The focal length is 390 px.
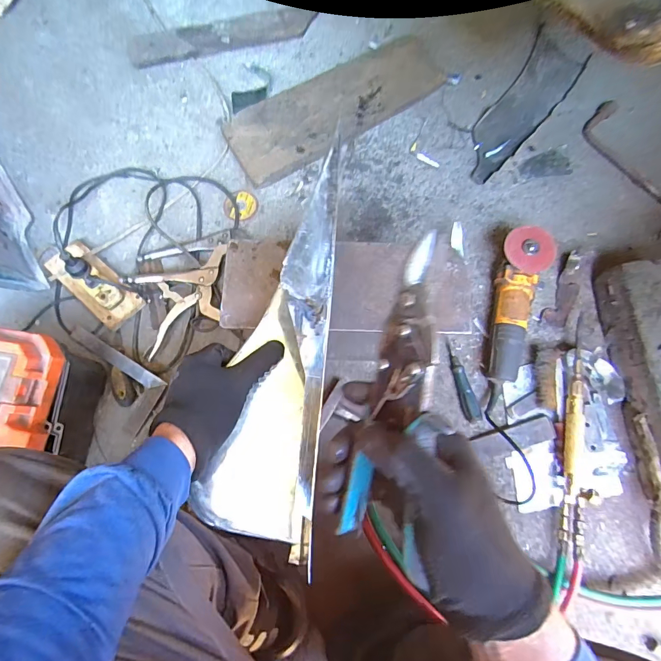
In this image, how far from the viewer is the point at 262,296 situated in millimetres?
505

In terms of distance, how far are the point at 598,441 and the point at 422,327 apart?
631 mm

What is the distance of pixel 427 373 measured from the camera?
0.270m

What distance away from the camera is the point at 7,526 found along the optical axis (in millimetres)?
286

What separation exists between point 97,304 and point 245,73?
2.004 feet

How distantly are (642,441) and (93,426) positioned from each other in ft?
3.192

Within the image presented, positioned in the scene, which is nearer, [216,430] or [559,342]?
[216,430]

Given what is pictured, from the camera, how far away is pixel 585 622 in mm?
658

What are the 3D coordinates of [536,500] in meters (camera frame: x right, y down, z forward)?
(0.390, 0.322, 0.739)

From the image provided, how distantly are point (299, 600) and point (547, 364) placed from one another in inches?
22.64

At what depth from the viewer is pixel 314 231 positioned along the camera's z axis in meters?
0.441

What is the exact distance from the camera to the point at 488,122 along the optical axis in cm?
85.8

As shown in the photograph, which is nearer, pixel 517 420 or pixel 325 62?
pixel 517 420

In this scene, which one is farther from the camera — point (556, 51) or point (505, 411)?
point (556, 51)

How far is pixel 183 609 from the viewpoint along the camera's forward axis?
0.344 metres

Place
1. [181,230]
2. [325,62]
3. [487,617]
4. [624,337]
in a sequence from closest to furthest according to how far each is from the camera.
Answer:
[487,617] < [624,337] < [181,230] < [325,62]

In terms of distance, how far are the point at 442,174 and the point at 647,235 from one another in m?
0.435

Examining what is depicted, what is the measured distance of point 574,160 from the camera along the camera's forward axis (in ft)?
2.749

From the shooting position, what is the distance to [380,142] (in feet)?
2.804

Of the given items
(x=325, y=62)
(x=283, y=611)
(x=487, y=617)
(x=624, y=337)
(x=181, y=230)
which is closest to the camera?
(x=487, y=617)

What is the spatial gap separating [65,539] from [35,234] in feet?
2.485

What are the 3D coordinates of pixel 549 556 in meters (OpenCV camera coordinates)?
(0.378, 0.388, 0.670)

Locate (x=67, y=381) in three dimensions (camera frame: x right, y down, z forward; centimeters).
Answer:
(-39.2, 7.6, 58.1)
